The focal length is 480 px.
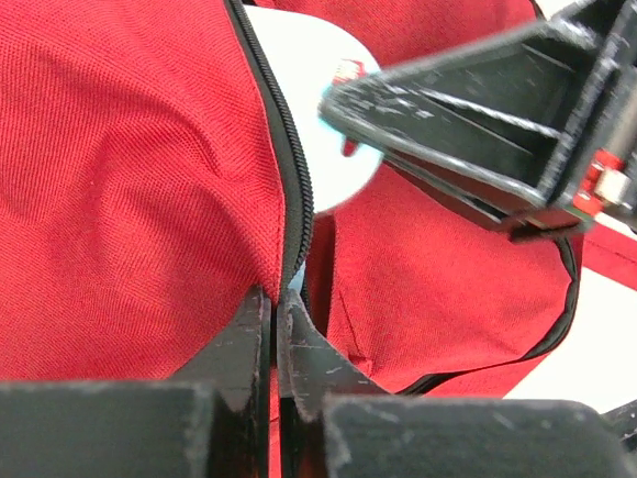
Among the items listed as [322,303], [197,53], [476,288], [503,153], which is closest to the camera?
[197,53]

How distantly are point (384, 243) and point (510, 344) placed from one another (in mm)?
93

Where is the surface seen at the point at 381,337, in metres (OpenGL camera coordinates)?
(0.030, -0.048, -0.235)

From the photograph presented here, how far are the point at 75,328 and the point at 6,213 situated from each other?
1.86 inches

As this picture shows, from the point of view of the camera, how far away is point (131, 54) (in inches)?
5.72

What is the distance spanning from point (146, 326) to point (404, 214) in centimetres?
14.4

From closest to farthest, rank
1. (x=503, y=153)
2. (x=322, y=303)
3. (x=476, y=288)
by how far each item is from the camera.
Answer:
(x=503, y=153) < (x=322, y=303) < (x=476, y=288)

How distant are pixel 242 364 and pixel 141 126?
9.9 cm

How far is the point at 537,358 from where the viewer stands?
283 mm

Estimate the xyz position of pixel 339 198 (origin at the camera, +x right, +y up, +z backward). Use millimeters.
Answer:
(7, 15, -177)

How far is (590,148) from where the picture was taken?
153 mm

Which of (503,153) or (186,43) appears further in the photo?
(503,153)

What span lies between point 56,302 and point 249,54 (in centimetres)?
11.0

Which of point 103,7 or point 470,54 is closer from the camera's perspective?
point 103,7

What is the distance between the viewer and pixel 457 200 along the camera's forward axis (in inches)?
7.53

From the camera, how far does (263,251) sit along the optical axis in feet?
0.43

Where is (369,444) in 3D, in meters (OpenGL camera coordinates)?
(0.003, -0.014, -0.033)

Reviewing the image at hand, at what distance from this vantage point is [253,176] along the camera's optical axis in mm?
139

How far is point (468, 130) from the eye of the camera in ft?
0.56

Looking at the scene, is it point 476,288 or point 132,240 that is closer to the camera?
point 132,240

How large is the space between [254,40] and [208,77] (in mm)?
18

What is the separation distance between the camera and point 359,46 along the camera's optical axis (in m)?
0.19

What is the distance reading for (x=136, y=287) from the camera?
162 mm
